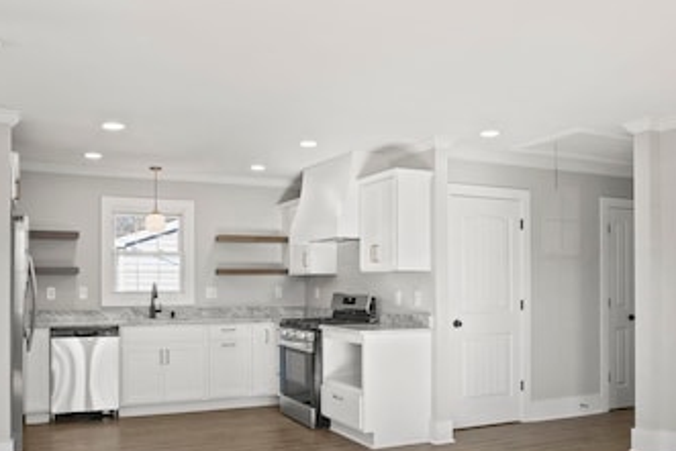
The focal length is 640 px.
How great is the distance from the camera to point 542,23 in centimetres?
305

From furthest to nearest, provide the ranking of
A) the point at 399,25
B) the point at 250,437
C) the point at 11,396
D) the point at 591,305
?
the point at 591,305
the point at 250,437
the point at 11,396
the point at 399,25

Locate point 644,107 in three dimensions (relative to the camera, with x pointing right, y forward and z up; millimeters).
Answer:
(2083, 4514, 792)

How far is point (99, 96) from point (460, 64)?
2267 mm

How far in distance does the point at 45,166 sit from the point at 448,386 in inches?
174

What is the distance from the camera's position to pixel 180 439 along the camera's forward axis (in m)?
5.12

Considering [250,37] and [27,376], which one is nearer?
[250,37]

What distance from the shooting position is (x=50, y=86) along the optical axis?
3.89 metres

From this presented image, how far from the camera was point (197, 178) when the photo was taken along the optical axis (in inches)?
277

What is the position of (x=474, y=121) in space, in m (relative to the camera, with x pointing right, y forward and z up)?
(1.00, 4.79, 0.75)

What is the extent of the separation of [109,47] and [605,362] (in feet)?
17.5

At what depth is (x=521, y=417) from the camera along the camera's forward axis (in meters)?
5.80

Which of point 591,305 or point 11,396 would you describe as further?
point 591,305

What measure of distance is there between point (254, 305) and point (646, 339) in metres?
4.10

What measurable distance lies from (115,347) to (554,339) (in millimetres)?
4133

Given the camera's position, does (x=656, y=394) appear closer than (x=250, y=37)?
No

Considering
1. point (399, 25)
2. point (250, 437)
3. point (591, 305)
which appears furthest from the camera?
point (591, 305)

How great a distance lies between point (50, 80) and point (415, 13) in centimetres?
221

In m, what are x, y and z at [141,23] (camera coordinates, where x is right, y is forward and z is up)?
(-0.90, 2.99, 0.92)

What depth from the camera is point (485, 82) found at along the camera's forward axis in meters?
3.90

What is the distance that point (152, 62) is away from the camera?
350cm

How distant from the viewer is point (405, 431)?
16.5 ft

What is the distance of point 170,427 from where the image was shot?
220 inches
